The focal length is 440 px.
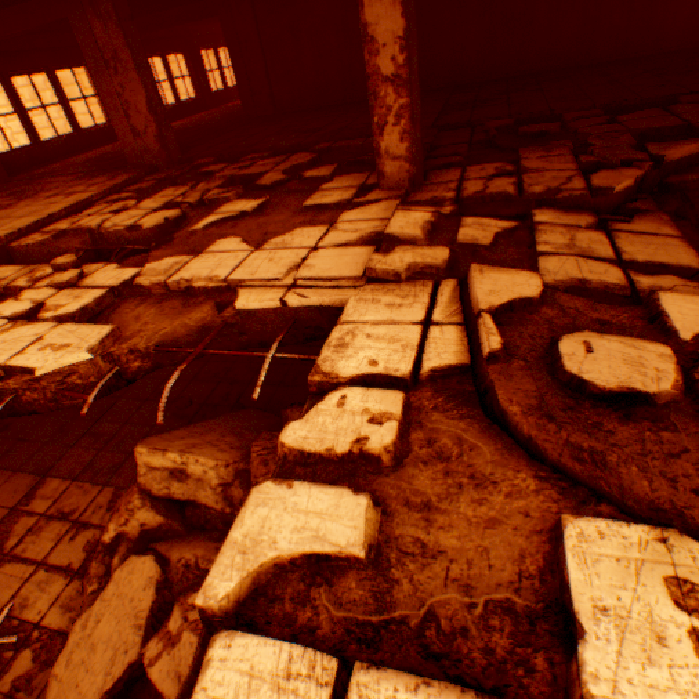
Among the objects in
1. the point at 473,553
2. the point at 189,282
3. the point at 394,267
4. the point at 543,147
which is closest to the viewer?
the point at 473,553

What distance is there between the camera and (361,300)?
9.40ft

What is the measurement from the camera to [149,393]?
7479 mm

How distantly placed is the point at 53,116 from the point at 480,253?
196 feet

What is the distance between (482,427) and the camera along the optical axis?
6.30 feet

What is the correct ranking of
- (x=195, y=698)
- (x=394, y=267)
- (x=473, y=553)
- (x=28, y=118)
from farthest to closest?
(x=28, y=118)
(x=394, y=267)
(x=473, y=553)
(x=195, y=698)

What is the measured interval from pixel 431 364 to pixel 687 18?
11327mm

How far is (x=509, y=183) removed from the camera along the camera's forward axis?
4298mm

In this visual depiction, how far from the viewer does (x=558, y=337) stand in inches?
87.3

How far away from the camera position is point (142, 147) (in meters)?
8.09

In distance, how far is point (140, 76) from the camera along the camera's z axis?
736 cm

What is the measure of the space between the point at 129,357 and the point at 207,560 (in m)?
1.89

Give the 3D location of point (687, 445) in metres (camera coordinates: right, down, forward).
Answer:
(1.32, 0.38, 1.76)

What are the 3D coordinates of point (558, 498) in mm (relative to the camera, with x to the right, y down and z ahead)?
(746, 531, 1591)

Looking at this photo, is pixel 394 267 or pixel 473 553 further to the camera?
pixel 394 267

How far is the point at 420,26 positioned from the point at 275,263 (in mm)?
9553

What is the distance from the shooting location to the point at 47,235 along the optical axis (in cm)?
565

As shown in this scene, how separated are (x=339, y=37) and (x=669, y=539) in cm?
1229

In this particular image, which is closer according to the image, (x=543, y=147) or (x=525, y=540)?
(x=525, y=540)

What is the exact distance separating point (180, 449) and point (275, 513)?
2771 mm

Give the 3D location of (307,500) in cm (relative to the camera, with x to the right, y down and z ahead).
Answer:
(-16, 57, 167)

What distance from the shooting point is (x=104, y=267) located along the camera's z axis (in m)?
4.27

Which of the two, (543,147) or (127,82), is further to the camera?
(127,82)
